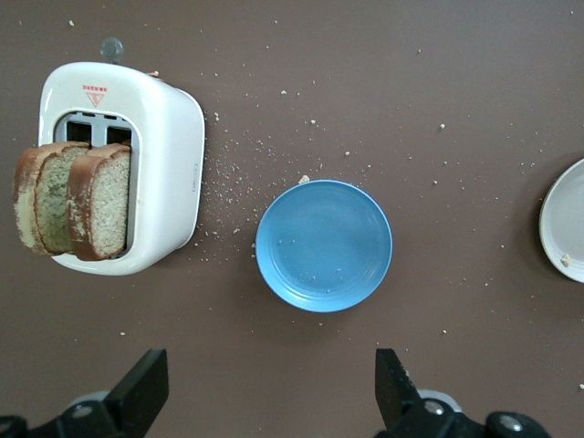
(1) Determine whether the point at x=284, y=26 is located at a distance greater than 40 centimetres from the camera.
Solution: yes
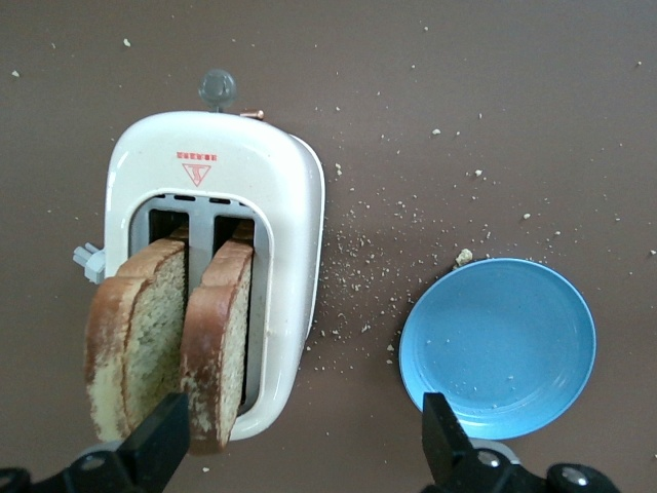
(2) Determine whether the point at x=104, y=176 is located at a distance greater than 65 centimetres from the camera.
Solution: no
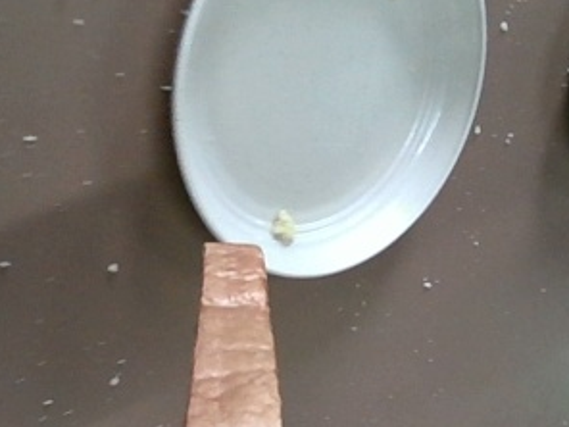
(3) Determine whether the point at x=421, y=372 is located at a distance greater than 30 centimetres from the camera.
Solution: yes
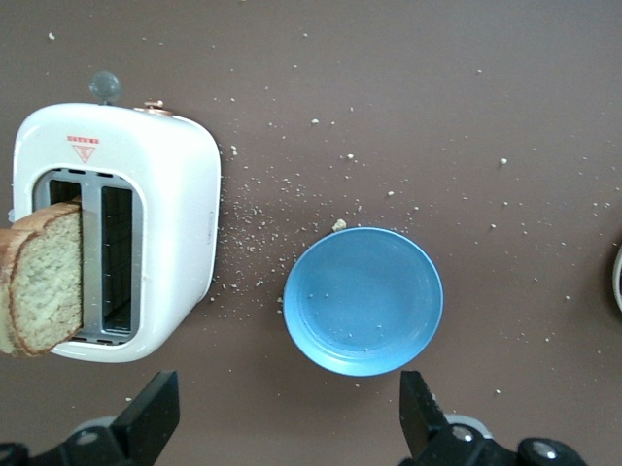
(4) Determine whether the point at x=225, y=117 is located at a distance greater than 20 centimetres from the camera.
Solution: yes
